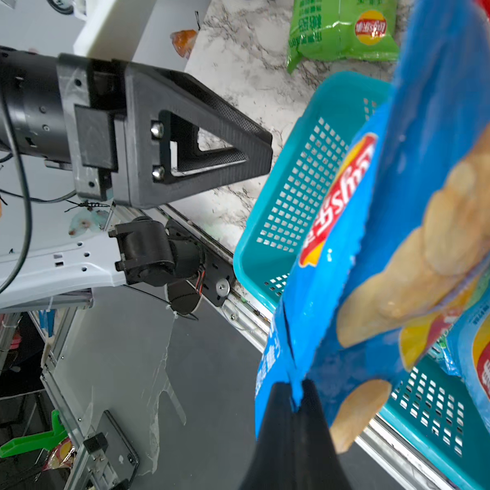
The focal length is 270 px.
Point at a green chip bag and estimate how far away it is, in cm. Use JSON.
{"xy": [336, 29], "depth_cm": 36.1}
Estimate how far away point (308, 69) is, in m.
0.448
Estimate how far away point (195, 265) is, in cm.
48.6
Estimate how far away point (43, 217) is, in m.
0.560
